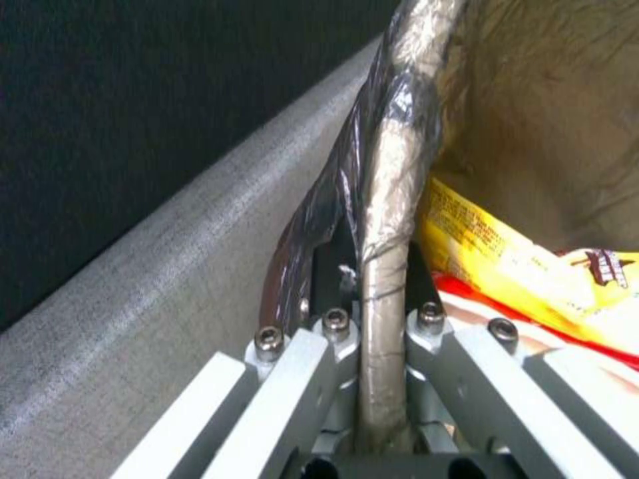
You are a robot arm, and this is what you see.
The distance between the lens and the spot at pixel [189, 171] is 244 mm.
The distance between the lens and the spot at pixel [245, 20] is 219 mm.
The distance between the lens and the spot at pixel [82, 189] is 187 mm.
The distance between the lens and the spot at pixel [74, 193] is 185 mm.
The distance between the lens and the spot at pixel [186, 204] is 244 mm.
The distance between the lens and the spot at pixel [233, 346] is 335 mm.
